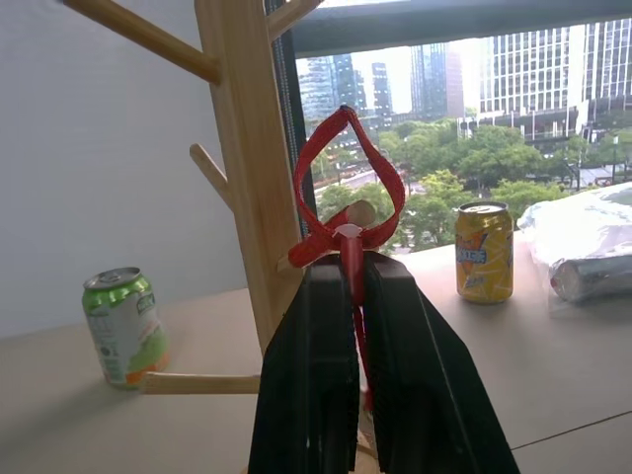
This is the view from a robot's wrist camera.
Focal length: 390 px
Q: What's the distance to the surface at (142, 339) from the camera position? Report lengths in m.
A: 0.372 m.
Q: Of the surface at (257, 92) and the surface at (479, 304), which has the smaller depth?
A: The surface at (257, 92).
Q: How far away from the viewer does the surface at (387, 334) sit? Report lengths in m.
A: 0.067 m.
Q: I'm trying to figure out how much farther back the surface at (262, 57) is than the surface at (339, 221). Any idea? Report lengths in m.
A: 0.048 m.
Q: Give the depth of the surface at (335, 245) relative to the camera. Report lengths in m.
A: 0.103 m.
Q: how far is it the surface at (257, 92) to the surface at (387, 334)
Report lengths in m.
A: 0.123 m.
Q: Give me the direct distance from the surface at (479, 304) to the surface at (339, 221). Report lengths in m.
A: 0.411 m.
